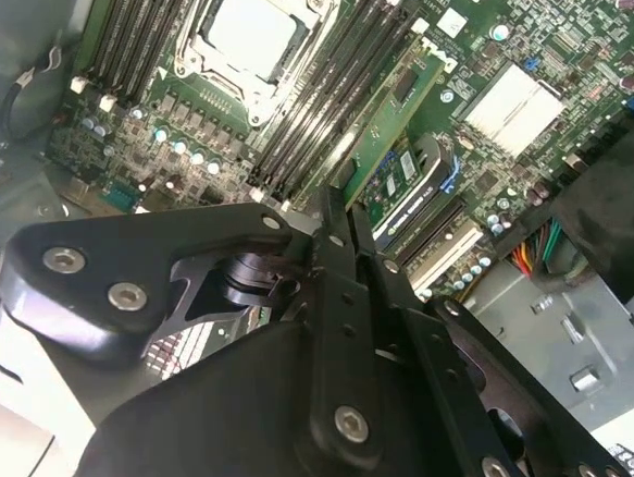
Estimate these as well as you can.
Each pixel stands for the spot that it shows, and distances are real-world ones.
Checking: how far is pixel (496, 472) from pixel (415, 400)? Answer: 0.020 m.
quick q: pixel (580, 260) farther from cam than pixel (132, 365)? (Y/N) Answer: Y.
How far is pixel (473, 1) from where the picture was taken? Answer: 0.242 m.
